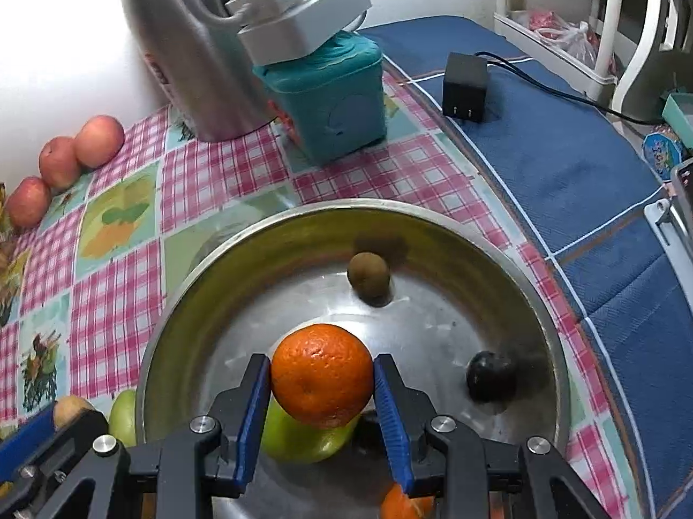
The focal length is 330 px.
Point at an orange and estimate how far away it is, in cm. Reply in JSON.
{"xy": [321, 371], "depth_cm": 10.8}
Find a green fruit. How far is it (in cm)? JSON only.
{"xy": [288, 441], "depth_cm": 14.0}
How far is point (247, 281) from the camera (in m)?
0.206
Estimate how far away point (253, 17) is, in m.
0.147
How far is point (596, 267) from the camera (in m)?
0.165
